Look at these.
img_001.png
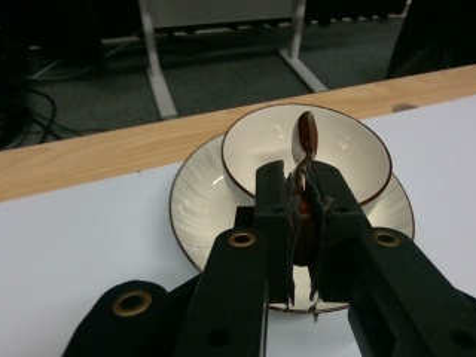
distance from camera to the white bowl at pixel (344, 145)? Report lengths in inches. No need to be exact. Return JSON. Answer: {"result_in": 10}
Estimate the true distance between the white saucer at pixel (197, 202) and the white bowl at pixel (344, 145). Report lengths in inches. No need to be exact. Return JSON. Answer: {"result_in": 5}
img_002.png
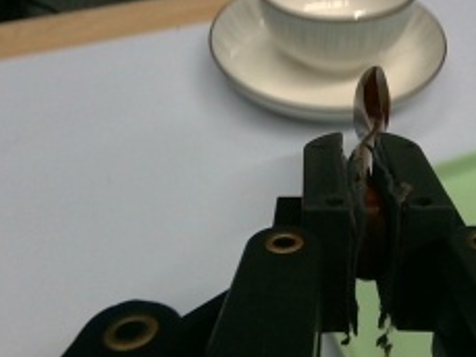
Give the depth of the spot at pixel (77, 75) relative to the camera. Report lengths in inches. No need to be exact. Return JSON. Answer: {"result_in": 15}
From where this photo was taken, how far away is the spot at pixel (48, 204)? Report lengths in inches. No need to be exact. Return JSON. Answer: {"result_in": 12}
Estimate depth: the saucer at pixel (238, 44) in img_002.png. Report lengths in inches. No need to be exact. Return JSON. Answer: {"result_in": 14}
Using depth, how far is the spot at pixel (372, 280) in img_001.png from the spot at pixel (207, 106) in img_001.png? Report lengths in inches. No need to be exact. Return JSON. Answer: {"result_in": 58}
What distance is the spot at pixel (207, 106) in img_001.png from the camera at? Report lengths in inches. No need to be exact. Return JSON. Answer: {"result_in": 58}
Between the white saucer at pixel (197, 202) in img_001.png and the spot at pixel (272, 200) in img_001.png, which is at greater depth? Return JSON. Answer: {"result": "white saucer at pixel (197, 202) in img_001.png"}
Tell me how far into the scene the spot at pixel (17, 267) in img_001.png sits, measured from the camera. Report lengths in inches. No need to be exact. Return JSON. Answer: {"result_in": 9}
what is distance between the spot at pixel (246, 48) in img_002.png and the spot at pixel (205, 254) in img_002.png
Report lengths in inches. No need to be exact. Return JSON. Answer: {"result_in": 7}
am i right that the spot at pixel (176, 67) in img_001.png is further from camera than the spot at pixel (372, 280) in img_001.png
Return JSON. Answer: {"result": true}
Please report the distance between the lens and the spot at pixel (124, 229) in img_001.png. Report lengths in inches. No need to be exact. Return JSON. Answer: {"result_in": 10}
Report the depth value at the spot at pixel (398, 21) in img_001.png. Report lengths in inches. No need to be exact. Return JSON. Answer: {"result_in": 91}
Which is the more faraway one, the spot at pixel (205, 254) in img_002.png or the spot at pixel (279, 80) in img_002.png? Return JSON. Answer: {"result": "spot at pixel (279, 80) in img_002.png"}
